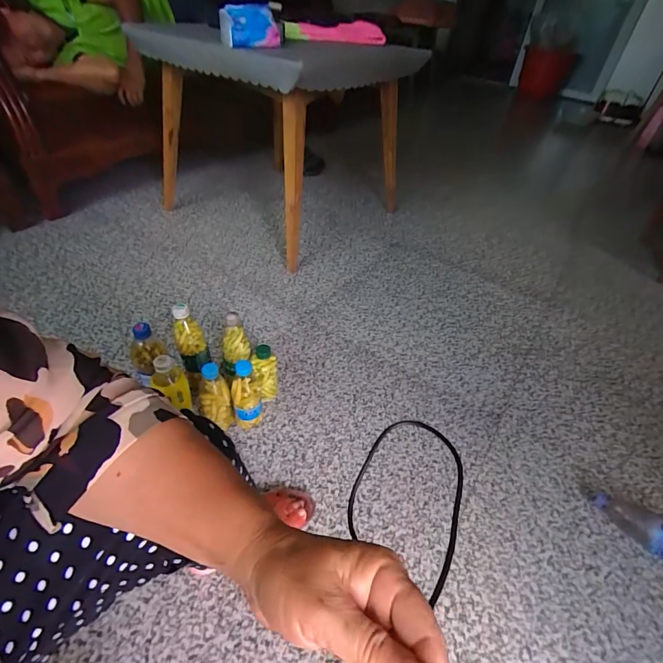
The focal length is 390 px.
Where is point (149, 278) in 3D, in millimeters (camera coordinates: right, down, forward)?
(-580, -168, 1245)

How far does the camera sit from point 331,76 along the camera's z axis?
959 mm

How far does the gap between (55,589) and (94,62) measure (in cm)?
167.9

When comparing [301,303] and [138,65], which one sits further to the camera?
[138,65]

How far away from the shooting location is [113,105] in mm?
1481

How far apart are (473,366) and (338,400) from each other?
39.9cm

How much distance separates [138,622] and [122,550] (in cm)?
41.5

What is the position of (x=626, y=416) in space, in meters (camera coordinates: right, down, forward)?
(0.741, 0.215, 0.980)

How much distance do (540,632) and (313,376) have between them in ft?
2.109

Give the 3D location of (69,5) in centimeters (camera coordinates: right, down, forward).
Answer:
(-93.2, -116.2, 138.8)

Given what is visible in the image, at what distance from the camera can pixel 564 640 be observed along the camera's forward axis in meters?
0.627

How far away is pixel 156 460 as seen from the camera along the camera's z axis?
26.0 centimetres

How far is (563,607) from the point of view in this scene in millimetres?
661

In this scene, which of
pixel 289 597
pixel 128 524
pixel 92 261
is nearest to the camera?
pixel 289 597

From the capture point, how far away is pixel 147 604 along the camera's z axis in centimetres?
61.2

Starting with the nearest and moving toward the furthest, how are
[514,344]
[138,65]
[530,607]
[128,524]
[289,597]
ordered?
[289,597] < [128,524] < [530,607] < [514,344] < [138,65]

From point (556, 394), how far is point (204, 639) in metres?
0.935

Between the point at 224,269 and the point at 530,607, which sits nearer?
the point at 530,607

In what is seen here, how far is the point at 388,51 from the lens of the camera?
1188 millimetres

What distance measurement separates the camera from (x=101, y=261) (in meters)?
1.296

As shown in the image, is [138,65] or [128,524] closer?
[128,524]

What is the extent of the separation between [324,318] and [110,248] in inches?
32.12

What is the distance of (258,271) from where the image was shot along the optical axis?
1.312m
